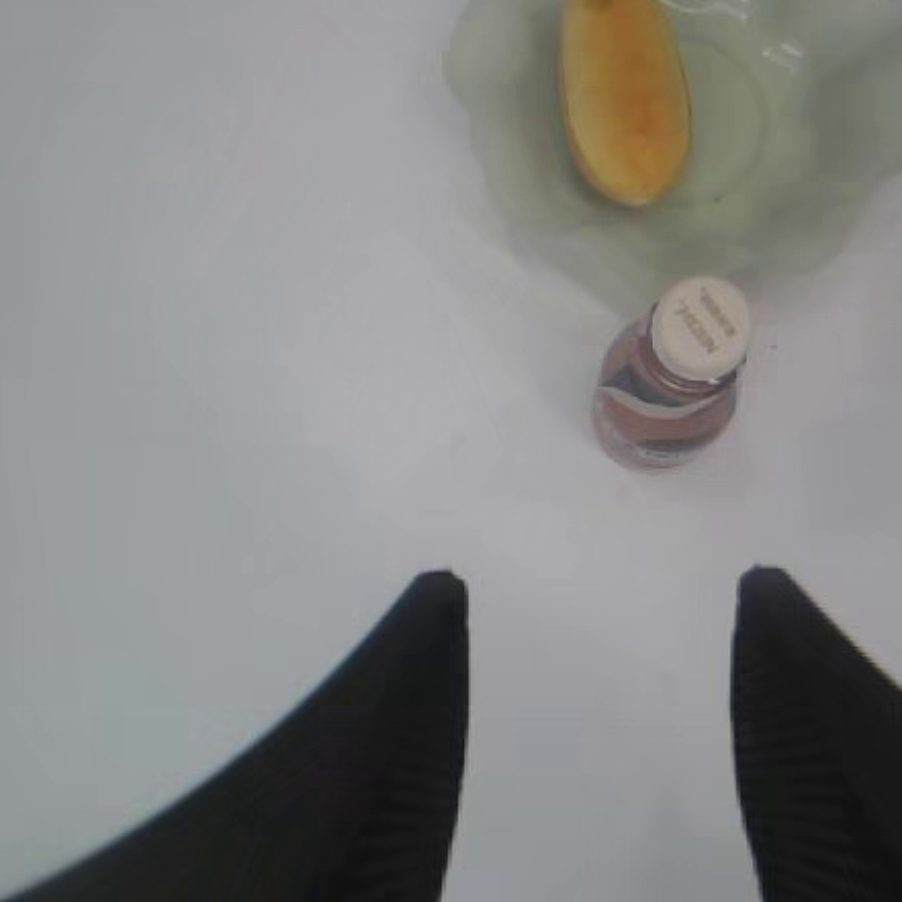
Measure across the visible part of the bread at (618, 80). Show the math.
Actual size ~ 5.4 cm
Opposite edges: (562, 89), (681, 71)
Size in the image = sqrt((681 - 562)**2 + (89 - 71)**2) = 120 px
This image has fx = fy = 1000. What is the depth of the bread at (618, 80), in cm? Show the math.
Distance from the camera = focal length * actual size / size in the image = 1000 * 5.4 / 120 = 45.0 cm
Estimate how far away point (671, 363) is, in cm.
32.1
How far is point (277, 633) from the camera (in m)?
0.449
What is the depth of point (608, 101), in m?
0.443
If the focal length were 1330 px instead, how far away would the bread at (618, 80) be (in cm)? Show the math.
Distance from the camera = focal length * actual size / size in the image = 1330 * 5.4 / 120 = 59.9 cm
